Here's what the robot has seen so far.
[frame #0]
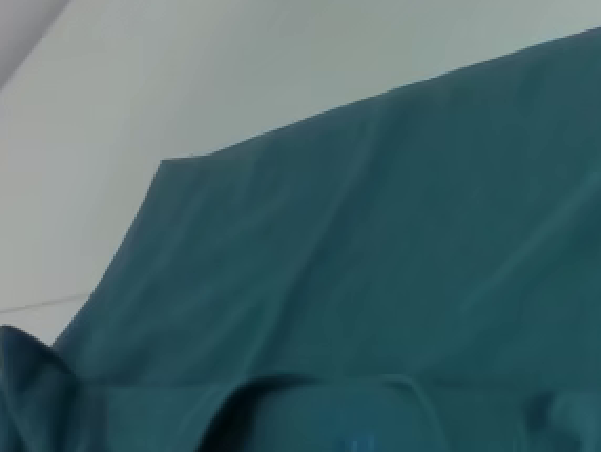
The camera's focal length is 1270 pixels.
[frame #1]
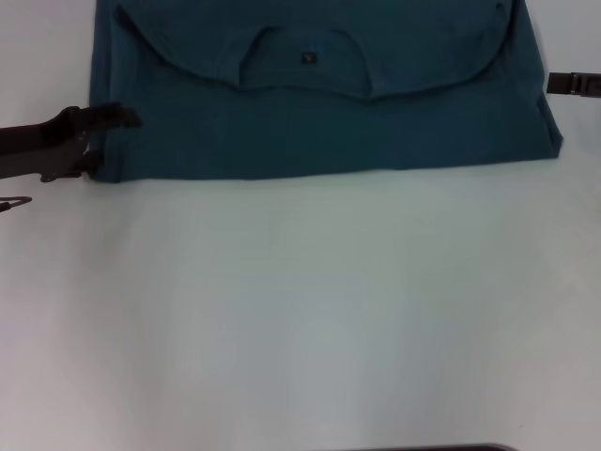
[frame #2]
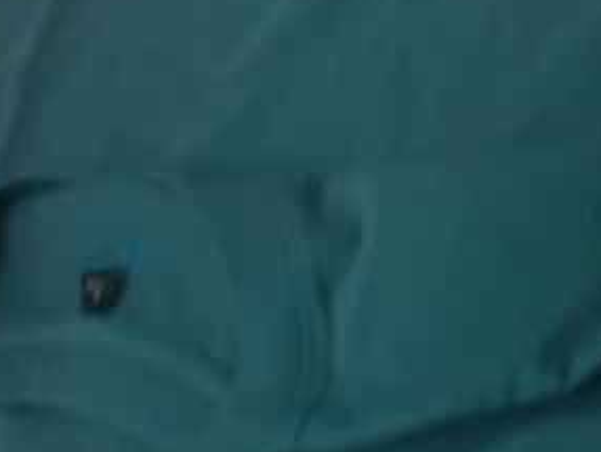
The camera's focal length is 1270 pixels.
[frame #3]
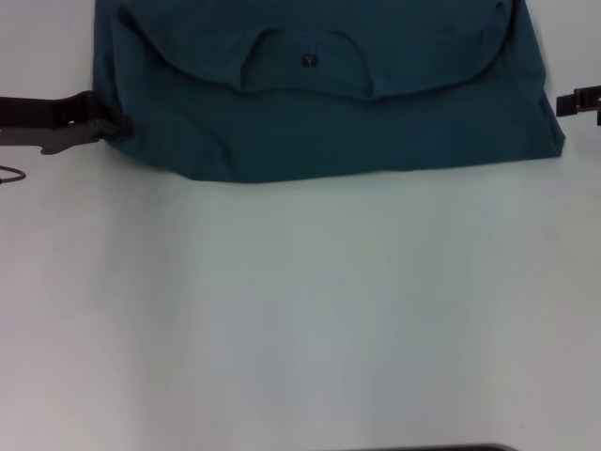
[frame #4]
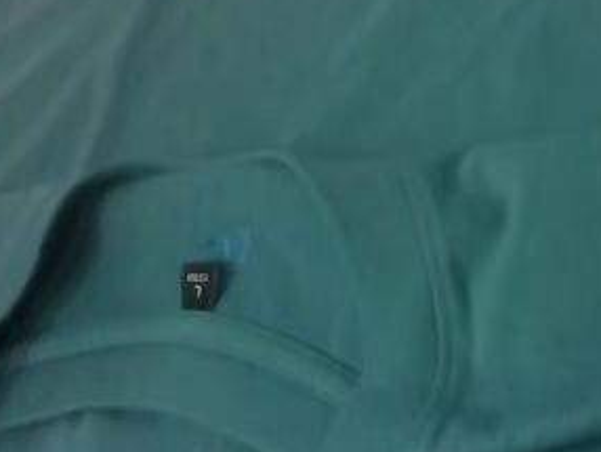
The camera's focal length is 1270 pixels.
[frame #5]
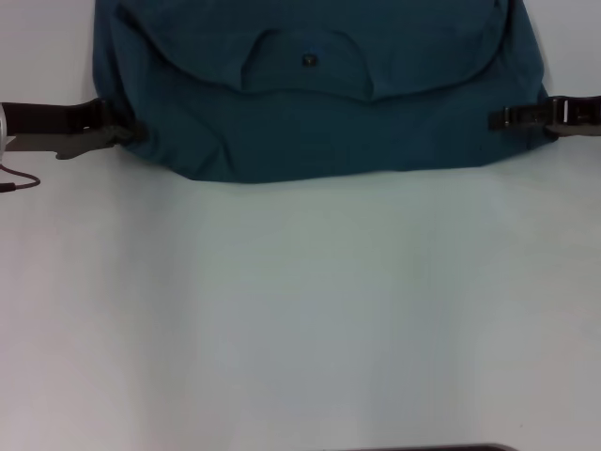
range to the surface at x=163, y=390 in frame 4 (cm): 36.9
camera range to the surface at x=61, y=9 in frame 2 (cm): 53.9
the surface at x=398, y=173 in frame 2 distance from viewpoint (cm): 36.9
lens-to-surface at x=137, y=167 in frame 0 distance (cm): 81.2
